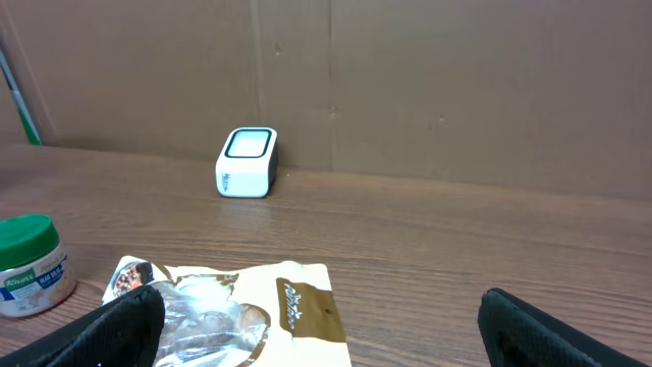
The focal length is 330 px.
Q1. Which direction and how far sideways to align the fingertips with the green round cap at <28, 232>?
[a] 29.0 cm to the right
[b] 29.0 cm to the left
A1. b

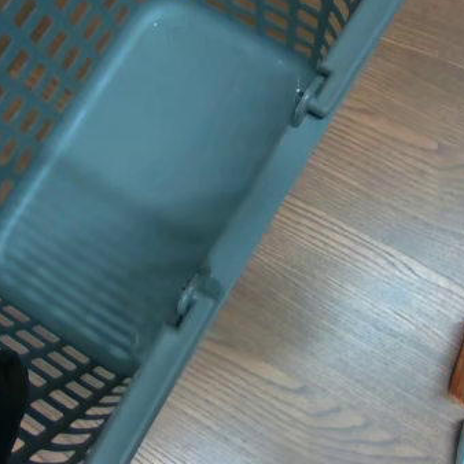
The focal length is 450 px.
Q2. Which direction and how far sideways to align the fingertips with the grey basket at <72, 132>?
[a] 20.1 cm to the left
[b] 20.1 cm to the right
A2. a

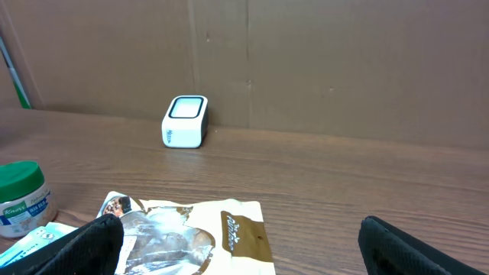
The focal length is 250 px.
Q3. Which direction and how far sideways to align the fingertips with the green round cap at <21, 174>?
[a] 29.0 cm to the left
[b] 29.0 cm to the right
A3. a

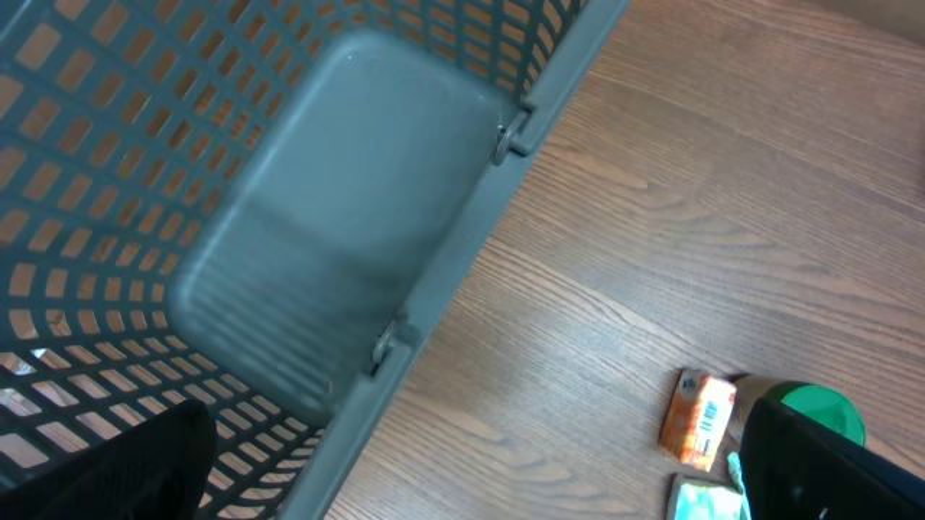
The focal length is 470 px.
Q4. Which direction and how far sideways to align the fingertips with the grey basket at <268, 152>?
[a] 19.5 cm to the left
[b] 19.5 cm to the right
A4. a

